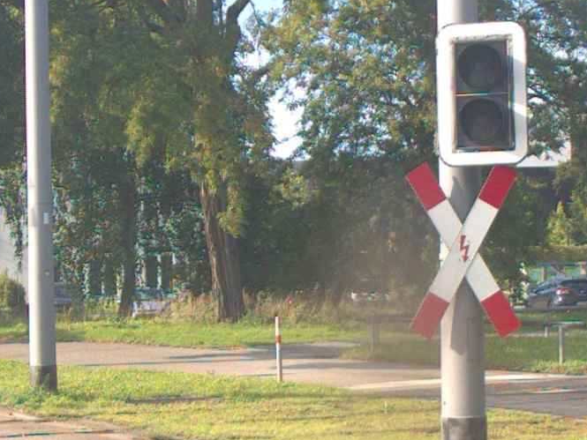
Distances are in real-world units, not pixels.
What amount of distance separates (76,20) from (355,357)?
7.94m

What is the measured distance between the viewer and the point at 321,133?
38.9 meters

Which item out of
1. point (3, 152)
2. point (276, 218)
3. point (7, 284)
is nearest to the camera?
point (3, 152)

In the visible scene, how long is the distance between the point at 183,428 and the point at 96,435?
89cm

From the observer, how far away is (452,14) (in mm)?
36693

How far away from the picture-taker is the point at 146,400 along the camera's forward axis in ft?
58.0

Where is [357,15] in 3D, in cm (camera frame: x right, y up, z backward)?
(170, 517, -3819)

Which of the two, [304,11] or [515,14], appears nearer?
[304,11]

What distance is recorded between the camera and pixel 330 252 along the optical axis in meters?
42.0

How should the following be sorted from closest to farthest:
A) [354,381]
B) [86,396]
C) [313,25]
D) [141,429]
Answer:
[141,429] < [86,396] < [354,381] < [313,25]

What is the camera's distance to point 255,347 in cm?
2782

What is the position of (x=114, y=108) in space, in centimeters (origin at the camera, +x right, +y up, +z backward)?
(-328, 195, -2610)

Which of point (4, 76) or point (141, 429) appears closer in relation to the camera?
point (141, 429)

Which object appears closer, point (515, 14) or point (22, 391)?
point (22, 391)

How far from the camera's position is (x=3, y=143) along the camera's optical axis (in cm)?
2356

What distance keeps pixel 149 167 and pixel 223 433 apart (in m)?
27.6

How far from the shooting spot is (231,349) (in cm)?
2740

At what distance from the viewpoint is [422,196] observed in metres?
10.6

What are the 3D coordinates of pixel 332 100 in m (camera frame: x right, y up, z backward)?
(1.00, 2.92, -36.88)

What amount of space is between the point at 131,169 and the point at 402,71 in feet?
26.7

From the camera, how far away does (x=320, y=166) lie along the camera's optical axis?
1484 inches

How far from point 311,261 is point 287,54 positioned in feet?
22.4

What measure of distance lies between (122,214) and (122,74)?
14087 millimetres
